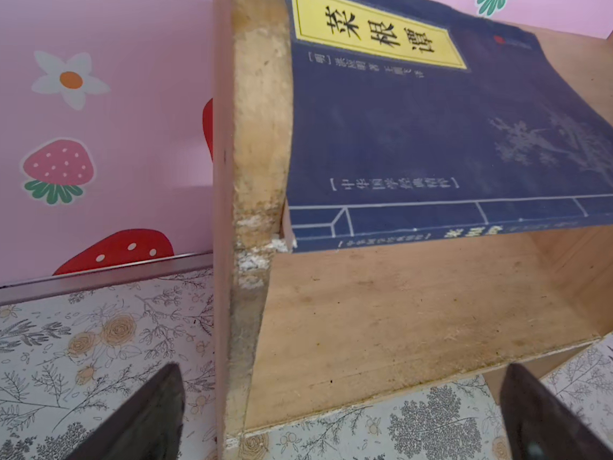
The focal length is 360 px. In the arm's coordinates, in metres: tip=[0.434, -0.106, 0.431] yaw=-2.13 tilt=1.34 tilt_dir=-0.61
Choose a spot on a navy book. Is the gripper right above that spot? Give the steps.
Navy book: at (447, 139)
Going straight down, the gripper lands: below the image
Offset right in the image ≈ 0.039 m
Offset up in the image ≈ 0.080 m
Image right, in the arm's axes = (cos(yaw), sin(yaw)) = (cos(-2.13), sin(-2.13)) = (-0.531, -0.848)
Image up, in the arm's axes = (-sin(yaw), cos(yaw)) = (0.848, -0.531)
Move = offset right · image right + offset up · image up = 0.039 · (-0.531, -0.848) + 0.080 · (0.848, -0.531) = (0.047, -0.076) m
Target = tip + move = (0.434, -0.106) + (0.047, -0.076) = (0.481, -0.182) m
Distance to move = √(0.047² + (-0.076)²) = 0.089 m
Lined up (within 0.02 m)? 0.089 ≥ 0.02, so no
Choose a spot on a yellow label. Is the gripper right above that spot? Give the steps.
Yellow label: at (337, 23)
Going straight down, the gripper lands: below the image
Offset right in the image ≈ -0.009 m
Offset up in the image ≈ 0.128 m
Image right, in the arm's axes = (cos(yaw), sin(yaw)) = (cos(-2.13), sin(-2.13)) = (-0.531, -0.848)
Image up, in the arm's axes = (-sin(yaw), cos(yaw)) = (0.848, -0.531)
Move = offset right · image right + offset up · image up = -0.009 · (-0.531, -0.848) + 0.128 · (0.848, -0.531) = (0.113, -0.060) m
Target = tip + move = (0.434, -0.106) + (0.113, -0.060) = (0.547, -0.166) m
Distance to move = √(0.113² + (-0.060)²) = 0.128 m
Lined up (within 0.02 m)? 0.128 ≥ 0.02, so no
